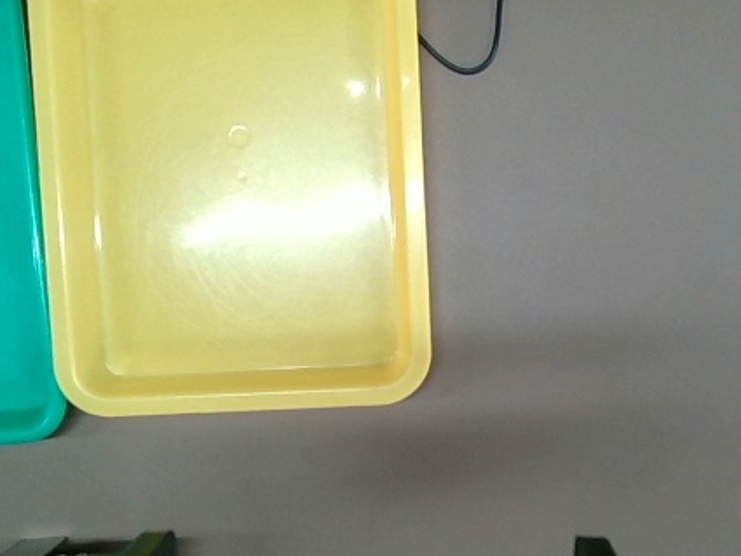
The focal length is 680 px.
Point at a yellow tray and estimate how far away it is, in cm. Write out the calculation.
Location: (225, 70)
Opposite edges: (41, 176), (421, 159)
Span in the image = √((421 − 41)² + (176 − 159)²) = 380 px
Physical span ≈ 26.2 cm
Distance = focal length × physical span / span in the image = 680 × 26.2 / 380 = 46.9 cm
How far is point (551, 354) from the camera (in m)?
0.51
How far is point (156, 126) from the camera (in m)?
0.49
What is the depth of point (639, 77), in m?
0.50
